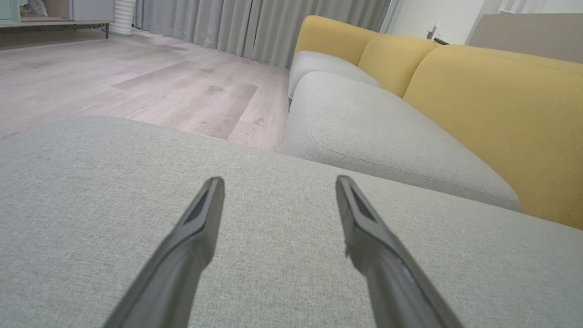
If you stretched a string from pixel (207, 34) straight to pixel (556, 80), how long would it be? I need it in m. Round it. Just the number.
3.4

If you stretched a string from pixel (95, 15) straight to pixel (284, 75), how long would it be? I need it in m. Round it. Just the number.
1.8

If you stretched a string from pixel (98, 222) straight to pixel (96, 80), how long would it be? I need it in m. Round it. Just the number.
1.7

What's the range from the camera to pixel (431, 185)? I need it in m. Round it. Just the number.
0.6

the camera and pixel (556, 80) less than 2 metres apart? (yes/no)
Yes

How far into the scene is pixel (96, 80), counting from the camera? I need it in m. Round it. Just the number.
1.5

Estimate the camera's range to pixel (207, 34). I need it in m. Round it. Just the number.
3.4

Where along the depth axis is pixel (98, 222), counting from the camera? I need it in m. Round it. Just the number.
0.2

